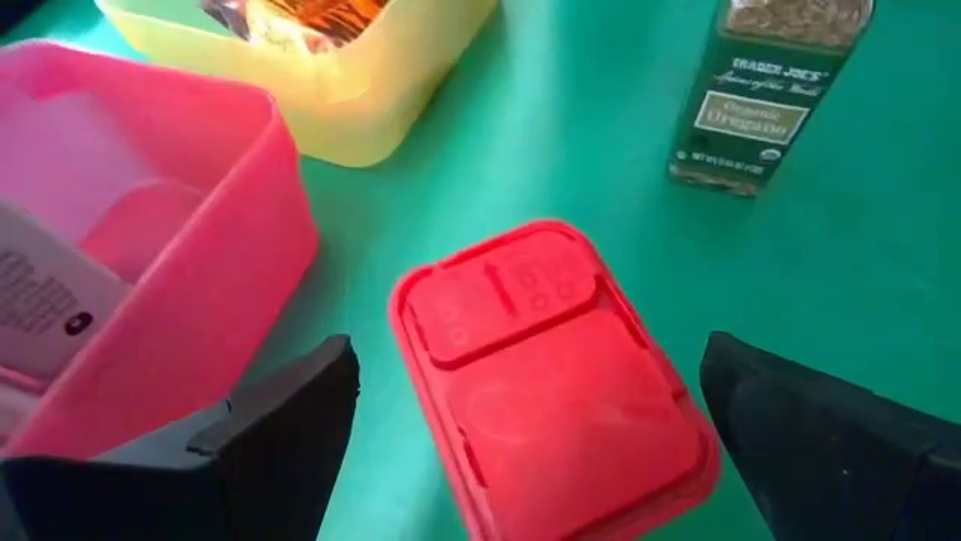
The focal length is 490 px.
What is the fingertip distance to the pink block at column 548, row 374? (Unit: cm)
1.9 centimetres
